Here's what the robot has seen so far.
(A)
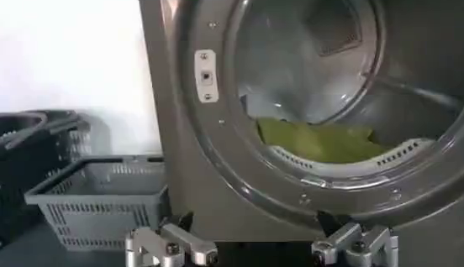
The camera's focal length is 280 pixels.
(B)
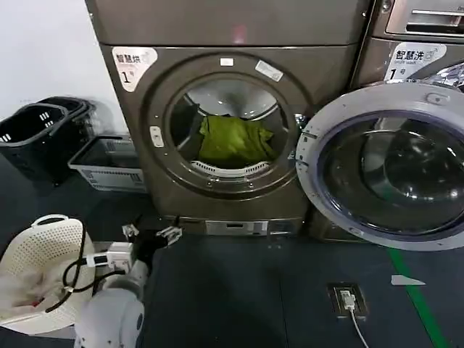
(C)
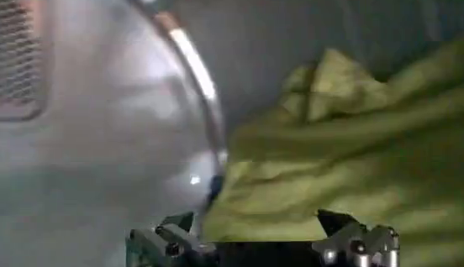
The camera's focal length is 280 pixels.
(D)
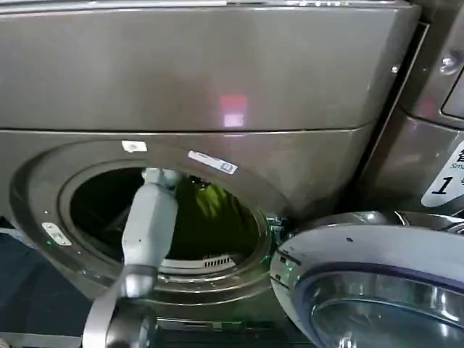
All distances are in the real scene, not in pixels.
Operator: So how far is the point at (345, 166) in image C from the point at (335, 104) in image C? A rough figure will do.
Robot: 51 mm
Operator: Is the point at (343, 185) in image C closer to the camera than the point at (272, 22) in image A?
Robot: no
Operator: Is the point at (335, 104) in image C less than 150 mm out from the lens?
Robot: no
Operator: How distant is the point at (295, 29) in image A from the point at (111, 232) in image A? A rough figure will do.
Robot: 56 mm
